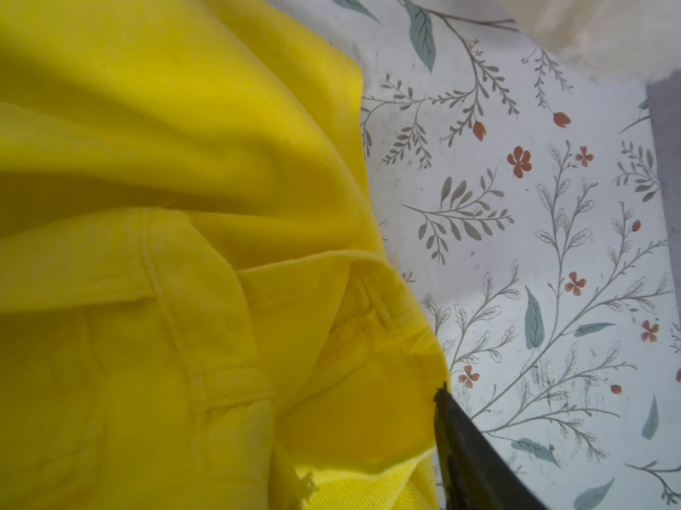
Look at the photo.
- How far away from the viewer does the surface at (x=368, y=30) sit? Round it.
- 0.16 m
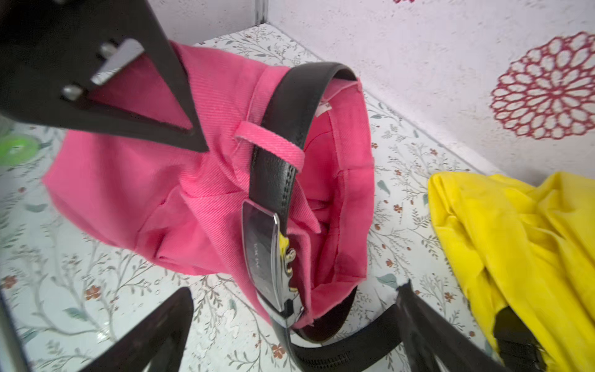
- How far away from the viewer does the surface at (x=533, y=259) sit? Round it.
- 0.28 m
